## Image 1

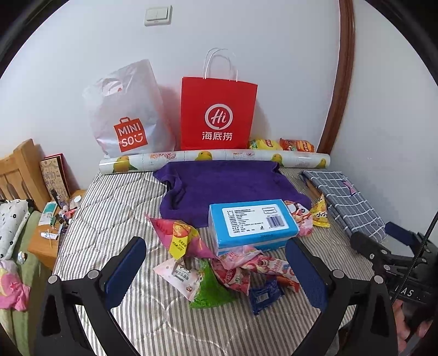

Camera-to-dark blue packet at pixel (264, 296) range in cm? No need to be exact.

approx. 21 cm

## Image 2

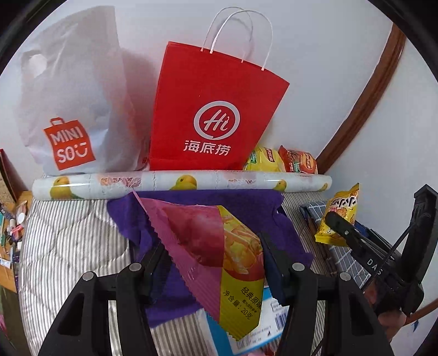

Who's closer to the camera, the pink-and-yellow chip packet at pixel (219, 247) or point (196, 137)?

the pink-and-yellow chip packet at pixel (219, 247)

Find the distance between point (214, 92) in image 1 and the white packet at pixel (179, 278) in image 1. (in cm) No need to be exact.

approx. 47 cm

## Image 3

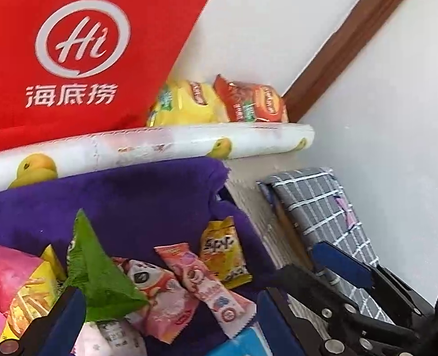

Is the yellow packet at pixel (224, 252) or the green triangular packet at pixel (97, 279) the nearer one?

the green triangular packet

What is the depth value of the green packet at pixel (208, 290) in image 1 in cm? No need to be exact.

approx. 20 cm

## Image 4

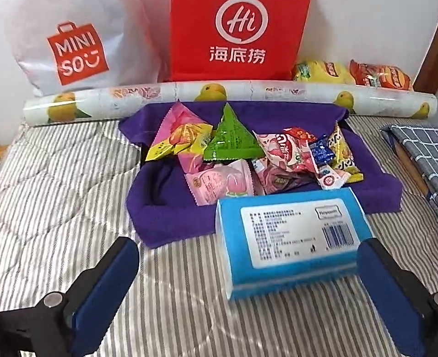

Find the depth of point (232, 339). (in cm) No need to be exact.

approx. 24 cm

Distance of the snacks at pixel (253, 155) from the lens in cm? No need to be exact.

approx. 33 cm

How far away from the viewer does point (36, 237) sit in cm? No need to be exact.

approx. 29 cm

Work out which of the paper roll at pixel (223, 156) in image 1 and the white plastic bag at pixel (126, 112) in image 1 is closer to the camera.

the white plastic bag

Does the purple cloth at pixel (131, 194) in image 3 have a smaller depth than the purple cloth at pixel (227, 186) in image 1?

yes

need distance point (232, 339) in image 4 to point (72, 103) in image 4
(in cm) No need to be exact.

approx. 40 cm

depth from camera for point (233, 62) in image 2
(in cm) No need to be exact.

approx. 22 cm

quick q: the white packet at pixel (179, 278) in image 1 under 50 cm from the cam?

yes

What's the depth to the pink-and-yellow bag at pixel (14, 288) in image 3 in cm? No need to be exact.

approx. 14 cm

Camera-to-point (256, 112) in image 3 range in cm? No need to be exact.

approx. 55 cm

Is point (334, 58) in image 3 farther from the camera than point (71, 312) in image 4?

yes

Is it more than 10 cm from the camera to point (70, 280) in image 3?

yes

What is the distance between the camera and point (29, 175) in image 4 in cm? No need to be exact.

approx. 36 cm

